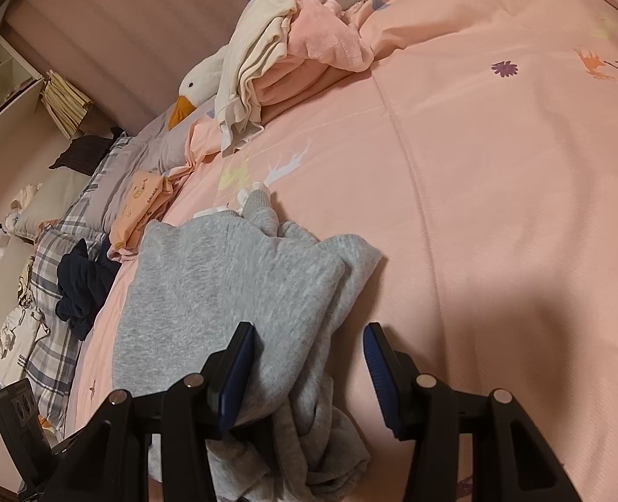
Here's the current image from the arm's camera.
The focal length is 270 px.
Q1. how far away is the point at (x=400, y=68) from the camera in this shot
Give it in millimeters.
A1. Relative to the camera, the point at (x=400, y=68) sits at a depth of 247 mm.

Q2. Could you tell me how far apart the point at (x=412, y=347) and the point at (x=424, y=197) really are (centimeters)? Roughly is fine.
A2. The real-world distance between the point at (x=412, y=347) and the point at (x=424, y=197) is approximately 9 cm.

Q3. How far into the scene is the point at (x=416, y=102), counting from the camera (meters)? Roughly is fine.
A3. In camera coordinates, the point at (x=416, y=102) has a depth of 0.20 m.

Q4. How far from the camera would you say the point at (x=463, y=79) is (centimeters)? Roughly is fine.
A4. The camera sees the point at (x=463, y=79) at a depth of 18 cm.

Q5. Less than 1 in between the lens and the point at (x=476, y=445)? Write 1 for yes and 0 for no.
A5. 0

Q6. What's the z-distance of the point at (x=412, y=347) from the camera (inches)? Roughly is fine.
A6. The range from the camera to the point at (x=412, y=347) is 4 in.

